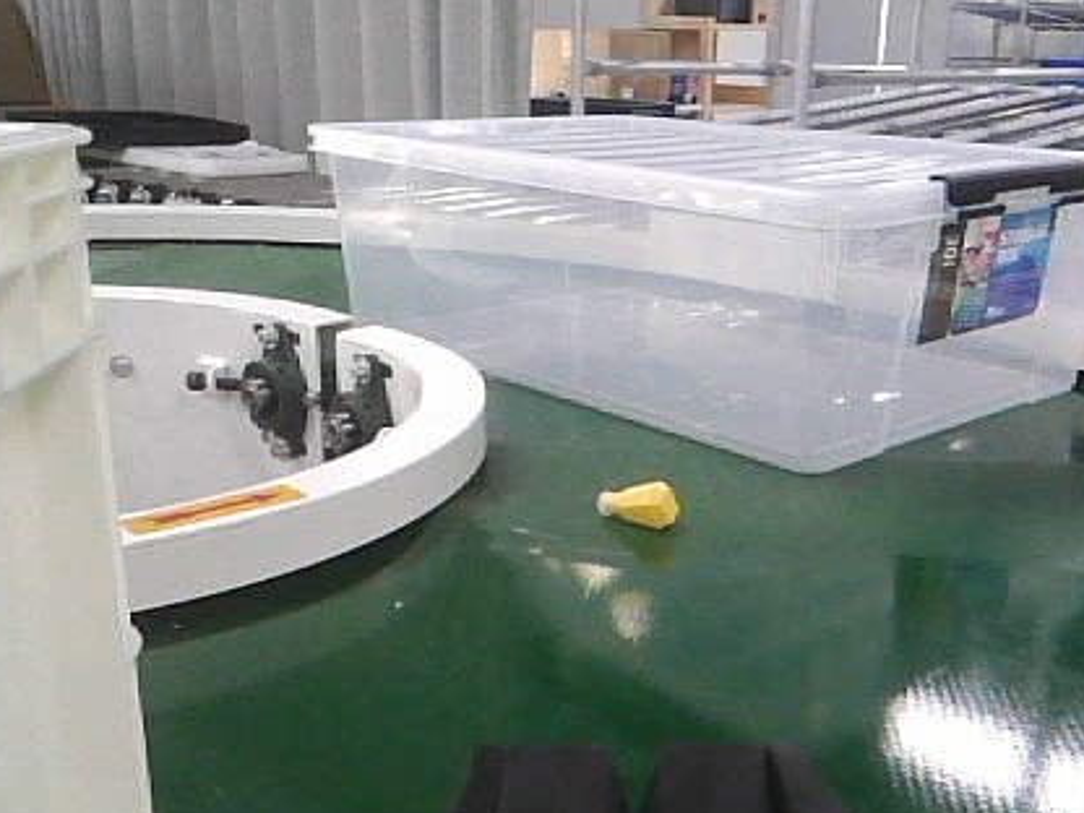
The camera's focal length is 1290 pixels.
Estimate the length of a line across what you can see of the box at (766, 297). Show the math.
Real span ≈ 58.2 cm
Endpoints: (347, 264), (1083, 323)
Apparent span = √((1083 - 347)² + (323 - 264)²) = 738 px
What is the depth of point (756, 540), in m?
0.69
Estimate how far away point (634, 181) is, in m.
0.82
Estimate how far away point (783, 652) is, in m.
0.57
